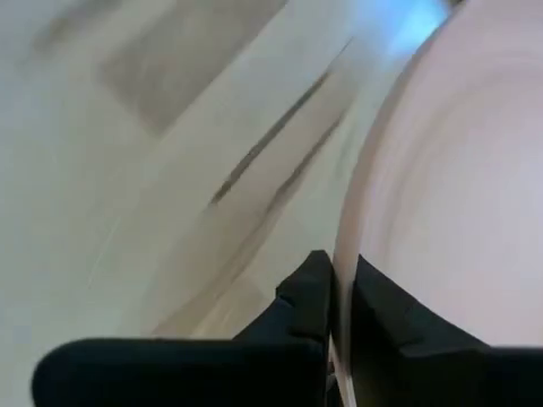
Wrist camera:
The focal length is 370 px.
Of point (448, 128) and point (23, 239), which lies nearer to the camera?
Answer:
point (448, 128)
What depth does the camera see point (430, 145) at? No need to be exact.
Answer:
approx. 0.11 m
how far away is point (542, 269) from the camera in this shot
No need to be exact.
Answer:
approx. 0.14 m
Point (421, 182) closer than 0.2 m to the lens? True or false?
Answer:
true
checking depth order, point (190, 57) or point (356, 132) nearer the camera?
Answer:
point (190, 57)
